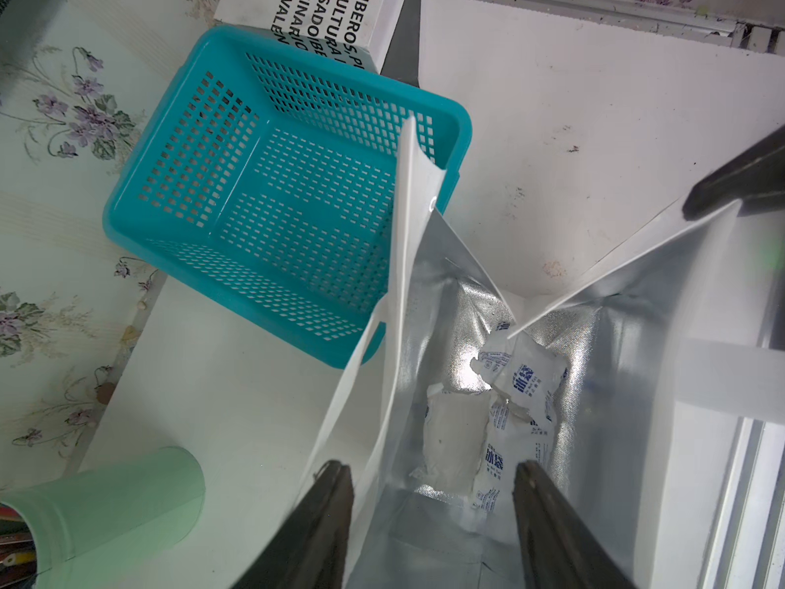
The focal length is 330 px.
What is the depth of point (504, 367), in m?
0.343
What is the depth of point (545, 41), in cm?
43.9
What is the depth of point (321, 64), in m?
0.355
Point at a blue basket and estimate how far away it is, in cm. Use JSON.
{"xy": [249, 203], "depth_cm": 46.1}
